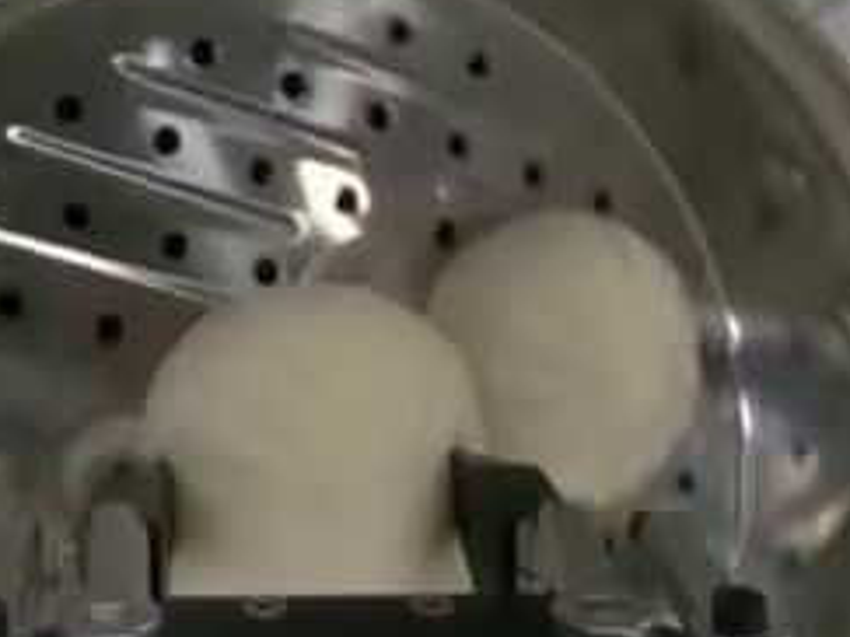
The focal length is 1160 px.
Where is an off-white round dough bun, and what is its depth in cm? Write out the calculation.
Location: (557, 302)
Opposite edges: (519, 218), (642, 485)
Apparent size = √((642 − 519)² + (485 − 218)²) = 294 px
Physical size ≈ 7.1 cm
Distance = focal length × physical size / apparent size = 1160 × 7.1 / 294 = 28.0 cm
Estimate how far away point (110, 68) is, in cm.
26.6
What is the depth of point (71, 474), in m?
0.265
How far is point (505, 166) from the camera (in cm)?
30.7
